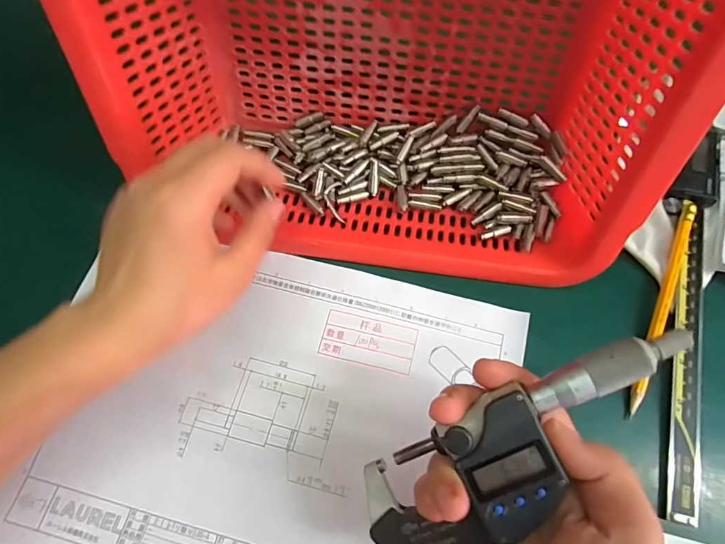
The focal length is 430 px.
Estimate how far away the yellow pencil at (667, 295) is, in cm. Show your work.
Edges: (692, 201), (634, 413)
Real size across the line of sight ≈ 14.3 cm
Size in the image = sqrt((692 - 634)^2 + (413 - 201)^2) = 220 px
Depth = focal length * real size / size in the image = 430 * 14.3 / 220 = 27.9 cm
